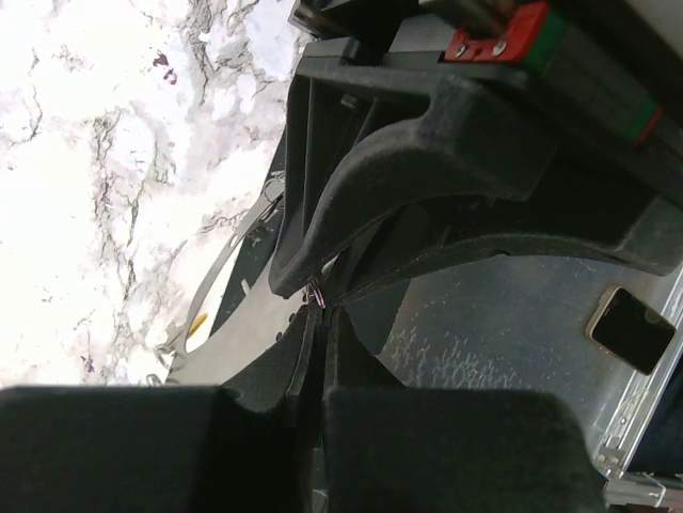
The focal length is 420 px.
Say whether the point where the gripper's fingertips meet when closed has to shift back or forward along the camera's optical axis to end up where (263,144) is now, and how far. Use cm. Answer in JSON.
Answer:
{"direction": "forward", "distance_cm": 16.6}

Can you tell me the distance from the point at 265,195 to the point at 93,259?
0.424ft

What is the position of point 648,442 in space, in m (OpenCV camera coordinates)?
(0.499, 0.298, 0.680)

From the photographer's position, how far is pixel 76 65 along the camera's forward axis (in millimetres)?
262

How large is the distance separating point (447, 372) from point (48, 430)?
0.432m

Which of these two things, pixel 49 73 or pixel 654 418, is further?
pixel 654 418

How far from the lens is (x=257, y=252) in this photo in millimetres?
334

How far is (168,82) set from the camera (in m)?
0.282

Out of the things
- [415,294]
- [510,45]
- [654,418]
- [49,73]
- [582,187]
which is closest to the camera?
[510,45]

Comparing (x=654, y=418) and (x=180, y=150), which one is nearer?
(x=180, y=150)

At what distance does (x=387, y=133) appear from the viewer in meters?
0.071

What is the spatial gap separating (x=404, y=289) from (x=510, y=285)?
127 mm

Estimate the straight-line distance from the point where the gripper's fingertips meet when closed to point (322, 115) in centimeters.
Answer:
6.7

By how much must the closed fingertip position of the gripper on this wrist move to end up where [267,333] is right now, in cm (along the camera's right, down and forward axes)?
(-5.9, 4.3, 20.7)

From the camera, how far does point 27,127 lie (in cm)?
26.0

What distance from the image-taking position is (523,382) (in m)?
0.479

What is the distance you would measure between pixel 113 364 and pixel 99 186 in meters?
0.132

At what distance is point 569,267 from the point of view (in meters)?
0.462

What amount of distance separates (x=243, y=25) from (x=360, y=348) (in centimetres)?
27.7

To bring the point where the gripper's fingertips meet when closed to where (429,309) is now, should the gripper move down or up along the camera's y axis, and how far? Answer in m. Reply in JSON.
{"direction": "down", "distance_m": 0.027}

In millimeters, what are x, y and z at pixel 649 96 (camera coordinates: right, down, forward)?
(47, -25, 63)

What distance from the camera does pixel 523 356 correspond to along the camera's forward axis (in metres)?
0.468

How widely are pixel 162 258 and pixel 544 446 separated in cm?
31.5

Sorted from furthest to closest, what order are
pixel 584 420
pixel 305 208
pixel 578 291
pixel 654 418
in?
pixel 654 418
pixel 584 420
pixel 578 291
pixel 305 208

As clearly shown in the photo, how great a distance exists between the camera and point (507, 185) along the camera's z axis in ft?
0.204

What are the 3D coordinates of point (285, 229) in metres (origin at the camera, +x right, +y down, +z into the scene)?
(-0.022, -0.012, 0.156)

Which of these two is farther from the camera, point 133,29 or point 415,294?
point 415,294
